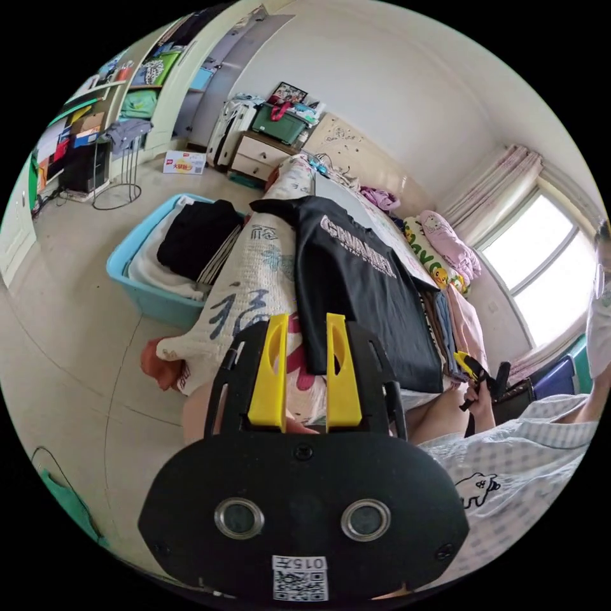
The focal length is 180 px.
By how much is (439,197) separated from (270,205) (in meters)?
3.118

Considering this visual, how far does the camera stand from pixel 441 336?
64.2cm

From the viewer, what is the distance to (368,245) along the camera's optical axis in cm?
75.8

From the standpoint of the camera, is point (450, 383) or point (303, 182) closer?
point (450, 383)

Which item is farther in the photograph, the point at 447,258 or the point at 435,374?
the point at 447,258

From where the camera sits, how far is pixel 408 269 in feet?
3.395

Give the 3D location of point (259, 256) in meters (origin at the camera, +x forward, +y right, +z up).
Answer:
(0.361, -0.102, 0.117)

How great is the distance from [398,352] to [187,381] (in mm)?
521

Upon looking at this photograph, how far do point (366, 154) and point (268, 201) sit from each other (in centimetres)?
228.1

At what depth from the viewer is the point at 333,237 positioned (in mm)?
580

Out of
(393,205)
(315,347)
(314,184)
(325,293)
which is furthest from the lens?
(393,205)

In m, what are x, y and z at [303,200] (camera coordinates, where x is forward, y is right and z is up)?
(0.572, -0.014, 0.401)

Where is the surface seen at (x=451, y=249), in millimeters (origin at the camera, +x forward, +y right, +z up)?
(1371, 1432, 621)

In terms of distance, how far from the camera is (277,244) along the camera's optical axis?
0.410 m

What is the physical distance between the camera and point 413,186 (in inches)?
78.79

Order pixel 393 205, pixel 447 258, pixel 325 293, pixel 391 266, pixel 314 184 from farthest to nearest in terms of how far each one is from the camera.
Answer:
pixel 393 205 > pixel 447 258 > pixel 314 184 > pixel 391 266 > pixel 325 293

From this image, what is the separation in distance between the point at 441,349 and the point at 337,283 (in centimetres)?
56.4

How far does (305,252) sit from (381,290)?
0.292m

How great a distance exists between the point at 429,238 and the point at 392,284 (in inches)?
64.12

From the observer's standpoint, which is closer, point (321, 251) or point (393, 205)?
point (321, 251)

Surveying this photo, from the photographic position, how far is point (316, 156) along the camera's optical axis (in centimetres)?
154.1

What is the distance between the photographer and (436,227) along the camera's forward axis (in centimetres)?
157.5

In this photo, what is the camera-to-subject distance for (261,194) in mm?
1687
